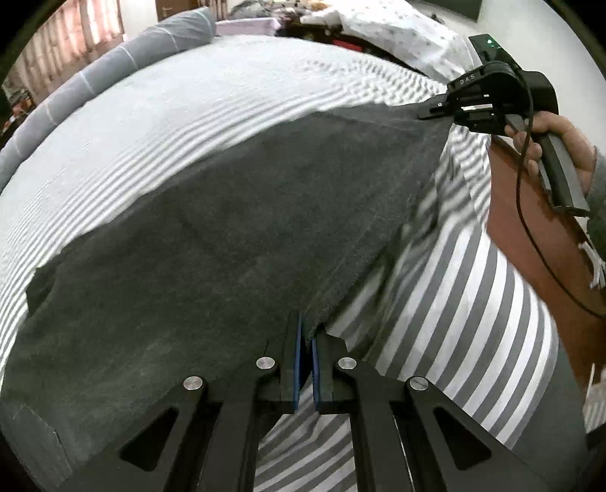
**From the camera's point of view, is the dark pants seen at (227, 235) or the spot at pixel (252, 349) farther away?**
The dark pants seen at (227, 235) are deeper.

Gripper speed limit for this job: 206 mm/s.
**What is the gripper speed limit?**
The gripper speed limit is 206 mm/s.

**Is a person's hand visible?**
Yes, at the right.

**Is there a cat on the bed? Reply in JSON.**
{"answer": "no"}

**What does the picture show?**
Two grippers, one of them held by a hand at the right, are at a dark grey garment spread on a bed with striped bedding.

